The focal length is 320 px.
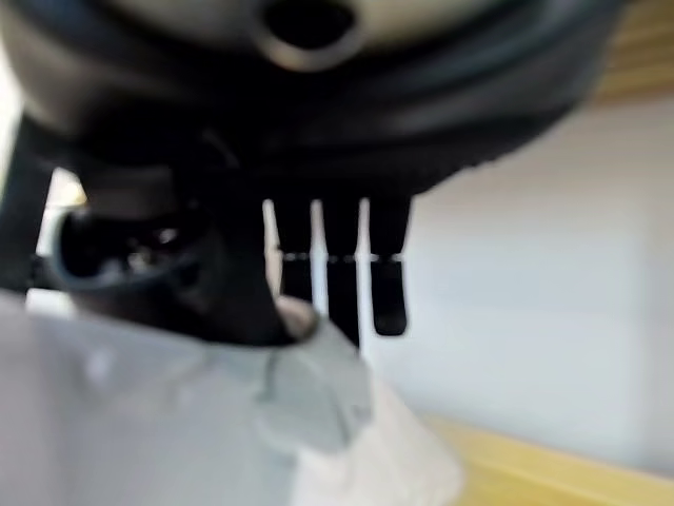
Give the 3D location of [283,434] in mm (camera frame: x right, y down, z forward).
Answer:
(-10, 33, 61)

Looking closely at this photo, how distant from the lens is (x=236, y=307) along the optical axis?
6.7 centimetres

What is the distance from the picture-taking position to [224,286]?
2.53 inches

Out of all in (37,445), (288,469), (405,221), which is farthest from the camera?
(405,221)

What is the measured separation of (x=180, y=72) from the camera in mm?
44

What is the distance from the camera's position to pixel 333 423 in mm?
69

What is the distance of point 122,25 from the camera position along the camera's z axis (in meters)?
0.039

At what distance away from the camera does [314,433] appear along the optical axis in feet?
0.214

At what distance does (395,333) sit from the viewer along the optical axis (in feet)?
0.374

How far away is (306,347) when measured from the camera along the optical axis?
0.247 ft

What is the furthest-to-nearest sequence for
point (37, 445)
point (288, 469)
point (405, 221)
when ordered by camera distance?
1. point (405, 221)
2. point (288, 469)
3. point (37, 445)

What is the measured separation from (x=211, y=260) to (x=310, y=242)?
0.173 ft

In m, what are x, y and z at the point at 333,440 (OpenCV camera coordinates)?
(-0.001, 0.038, 0.067)

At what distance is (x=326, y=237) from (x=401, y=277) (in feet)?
0.103

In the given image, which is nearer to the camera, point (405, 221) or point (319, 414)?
point (319, 414)

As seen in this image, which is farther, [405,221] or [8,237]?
[8,237]

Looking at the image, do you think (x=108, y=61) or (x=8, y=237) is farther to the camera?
(x=8, y=237)

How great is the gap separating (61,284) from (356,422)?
0.211 feet

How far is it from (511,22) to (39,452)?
0.082m

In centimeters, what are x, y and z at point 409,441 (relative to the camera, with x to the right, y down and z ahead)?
(2.0, 4.8, 8.6)

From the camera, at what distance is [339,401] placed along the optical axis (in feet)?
0.238

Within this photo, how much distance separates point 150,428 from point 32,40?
0.185 feet
